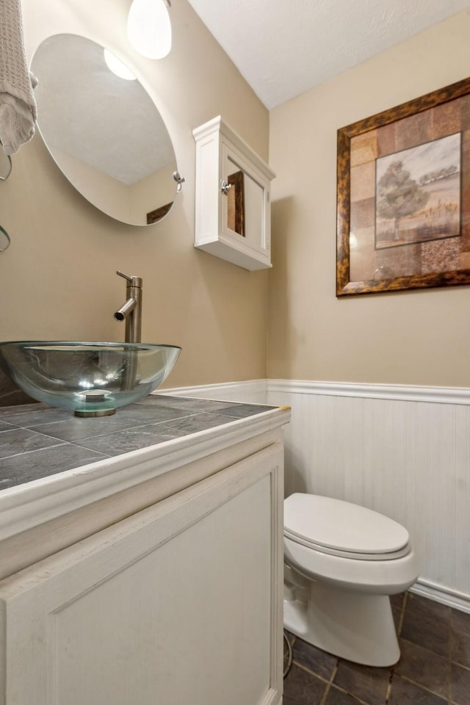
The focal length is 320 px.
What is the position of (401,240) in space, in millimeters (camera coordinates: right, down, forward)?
(697, -469, 1334)

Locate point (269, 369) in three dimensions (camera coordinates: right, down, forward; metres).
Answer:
(0.19, 0.09, 1.69)

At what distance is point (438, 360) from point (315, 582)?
3.08ft

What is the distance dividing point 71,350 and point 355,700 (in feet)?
3.82

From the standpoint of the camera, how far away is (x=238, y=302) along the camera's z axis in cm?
147

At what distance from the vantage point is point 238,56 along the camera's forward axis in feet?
4.62

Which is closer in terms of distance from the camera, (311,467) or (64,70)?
(64,70)

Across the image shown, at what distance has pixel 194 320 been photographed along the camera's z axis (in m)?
1.20

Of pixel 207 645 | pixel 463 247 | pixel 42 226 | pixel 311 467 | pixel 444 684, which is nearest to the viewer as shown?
pixel 207 645

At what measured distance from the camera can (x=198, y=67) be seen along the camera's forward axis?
48.6 inches

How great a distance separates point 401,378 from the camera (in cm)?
134

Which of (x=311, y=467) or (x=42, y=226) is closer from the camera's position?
(x=42, y=226)

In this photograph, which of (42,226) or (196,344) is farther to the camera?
(196,344)

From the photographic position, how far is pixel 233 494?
52 cm

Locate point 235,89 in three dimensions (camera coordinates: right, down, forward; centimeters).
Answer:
(0, -119, 144)

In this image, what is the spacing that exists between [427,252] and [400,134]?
53 centimetres

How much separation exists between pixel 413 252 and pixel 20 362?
1.41 m

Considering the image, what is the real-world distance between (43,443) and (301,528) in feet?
2.89

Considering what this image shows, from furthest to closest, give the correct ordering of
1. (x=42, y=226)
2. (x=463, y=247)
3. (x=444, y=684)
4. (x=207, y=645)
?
(x=463, y=247)
(x=444, y=684)
(x=42, y=226)
(x=207, y=645)

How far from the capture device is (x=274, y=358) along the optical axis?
5.50ft

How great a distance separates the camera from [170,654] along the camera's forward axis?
0.41 metres

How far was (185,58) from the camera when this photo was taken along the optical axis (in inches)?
46.2

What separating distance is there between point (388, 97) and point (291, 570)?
1.98m
